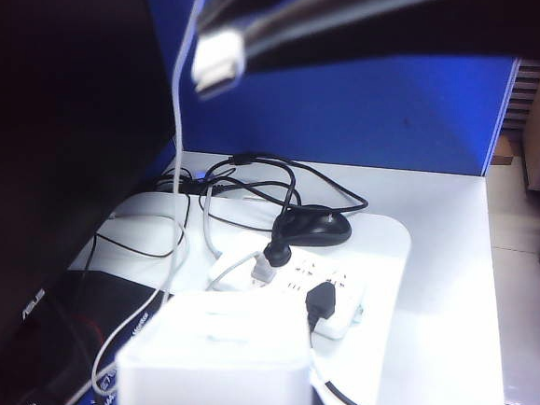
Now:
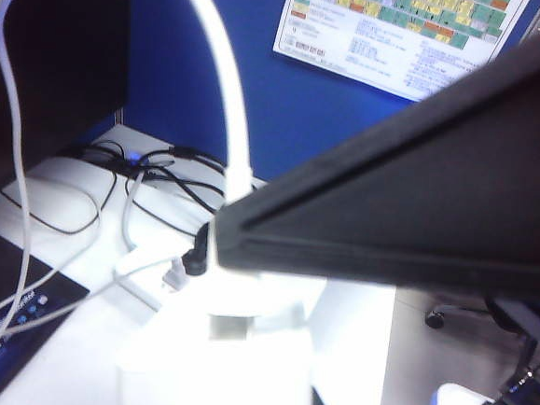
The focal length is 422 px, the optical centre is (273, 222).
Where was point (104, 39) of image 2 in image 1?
[144, 76]
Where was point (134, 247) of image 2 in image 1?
[220, 254]
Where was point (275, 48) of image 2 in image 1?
hidden
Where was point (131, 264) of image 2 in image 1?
[221, 269]
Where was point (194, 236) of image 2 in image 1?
[270, 231]
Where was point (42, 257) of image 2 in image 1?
[145, 281]
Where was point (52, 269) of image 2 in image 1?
[155, 289]
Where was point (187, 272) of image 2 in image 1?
[272, 265]
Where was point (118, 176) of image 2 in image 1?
[191, 196]
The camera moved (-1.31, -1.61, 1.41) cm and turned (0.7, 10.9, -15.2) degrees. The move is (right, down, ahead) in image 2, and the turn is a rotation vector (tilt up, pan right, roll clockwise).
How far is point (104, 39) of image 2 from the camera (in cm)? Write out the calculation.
In image 1: (144, 76)
Lens distortion: small
With the camera's turn undone = (144, 76) rotated by (-0.7, -10.9, 15.2) degrees = (98, 30)
Disparity in y = 30 - 39 = -9 px, too small to triangulate
Depth: about 44.7 cm
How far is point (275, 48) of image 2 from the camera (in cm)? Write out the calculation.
In image 1: hidden, so can't triangulate
Depth: about 66.7 cm
